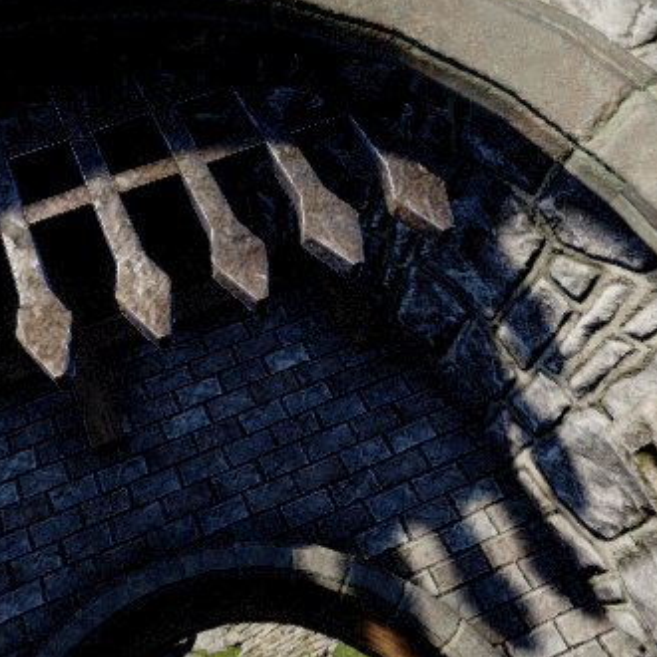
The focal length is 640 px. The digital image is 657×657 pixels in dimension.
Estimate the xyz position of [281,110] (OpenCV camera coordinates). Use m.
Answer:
(-0.33, -1.41, 4.12)

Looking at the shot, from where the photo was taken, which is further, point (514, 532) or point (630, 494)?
point (514, 532)

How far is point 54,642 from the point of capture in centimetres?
360

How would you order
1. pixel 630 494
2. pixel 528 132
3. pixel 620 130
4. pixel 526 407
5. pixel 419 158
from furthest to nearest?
pixel 526 407
pixel 419 158
pixel 630 494
pixel 528 132
pixel 620 130

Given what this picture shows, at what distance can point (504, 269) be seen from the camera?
3.83 metres

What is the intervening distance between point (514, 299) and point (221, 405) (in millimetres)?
2165

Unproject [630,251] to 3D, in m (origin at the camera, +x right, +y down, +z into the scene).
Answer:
(1.27, -0.33, 3.08)

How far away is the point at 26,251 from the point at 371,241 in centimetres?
238

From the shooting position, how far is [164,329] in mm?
2856

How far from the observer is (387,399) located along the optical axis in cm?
493

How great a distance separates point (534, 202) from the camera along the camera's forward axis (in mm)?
3385

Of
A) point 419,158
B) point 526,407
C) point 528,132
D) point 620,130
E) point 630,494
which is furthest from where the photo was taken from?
point 526,407

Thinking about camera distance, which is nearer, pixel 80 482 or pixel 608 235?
pixel 608 235

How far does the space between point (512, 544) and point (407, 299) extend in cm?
177

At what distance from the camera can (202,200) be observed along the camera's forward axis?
3.25 metres

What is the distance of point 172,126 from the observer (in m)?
3.49

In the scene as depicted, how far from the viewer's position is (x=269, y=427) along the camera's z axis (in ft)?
15.5

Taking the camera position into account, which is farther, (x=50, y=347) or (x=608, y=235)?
(x=608, y=235)

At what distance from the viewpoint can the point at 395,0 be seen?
116 inches

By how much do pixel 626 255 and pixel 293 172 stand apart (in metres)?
1.58

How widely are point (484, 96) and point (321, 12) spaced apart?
0.86m

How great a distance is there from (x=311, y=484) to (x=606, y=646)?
6.51 feet

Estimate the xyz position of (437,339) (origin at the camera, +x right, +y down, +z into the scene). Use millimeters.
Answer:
(729, 81, 4833)
